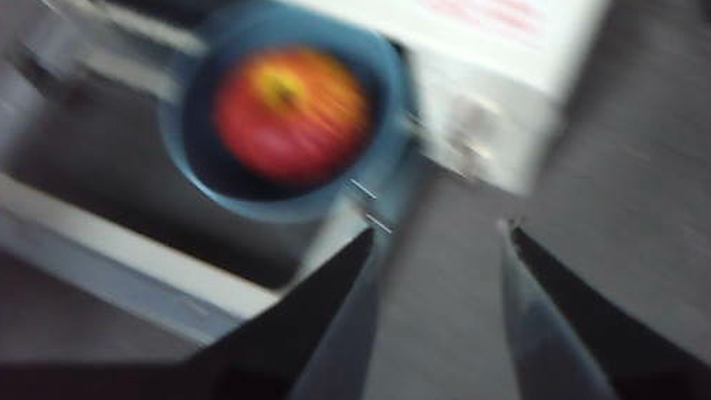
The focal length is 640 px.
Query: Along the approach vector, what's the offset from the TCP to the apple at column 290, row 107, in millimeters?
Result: About 170 mm.
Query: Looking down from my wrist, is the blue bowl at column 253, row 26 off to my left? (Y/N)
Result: Y
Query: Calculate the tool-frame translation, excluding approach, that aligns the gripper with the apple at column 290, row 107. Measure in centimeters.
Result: It's 7.3 cm left and 3.2 cm down.
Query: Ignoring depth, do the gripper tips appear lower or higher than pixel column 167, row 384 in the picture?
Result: The gripper tips are higher in the picture.
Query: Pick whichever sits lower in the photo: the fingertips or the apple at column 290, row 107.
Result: The fingertips are lower in the photo.
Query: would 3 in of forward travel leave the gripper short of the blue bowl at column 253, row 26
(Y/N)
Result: Y
